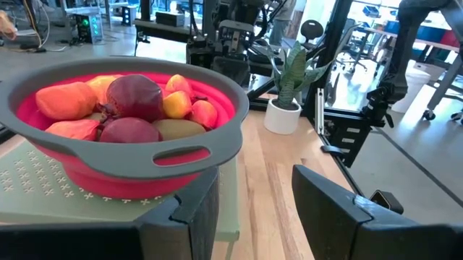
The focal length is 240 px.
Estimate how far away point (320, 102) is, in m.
0.744
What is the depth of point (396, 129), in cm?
307.0
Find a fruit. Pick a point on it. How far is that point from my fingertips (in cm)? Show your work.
Where the fingertips would meet: pixel (255, 173), depth ≈ 11.0 cm
Fruit: pixel (177, 102), depth ≈ 23.4 cm
Ahead = object depth - fingertip depth = 23.4 - 11.0 = 12.4 cm
Right of the fingertips ≈ -6.6 cm
Down from the fingertips ≈ -4.9 cm
Distance = √(ahead² + right² + down²) = √(12.4² + (-6.6)² + (-4.9)²) = 14.9 cm
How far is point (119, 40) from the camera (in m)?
4.855
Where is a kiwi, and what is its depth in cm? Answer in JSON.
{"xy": [174, 128], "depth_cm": 21.8}
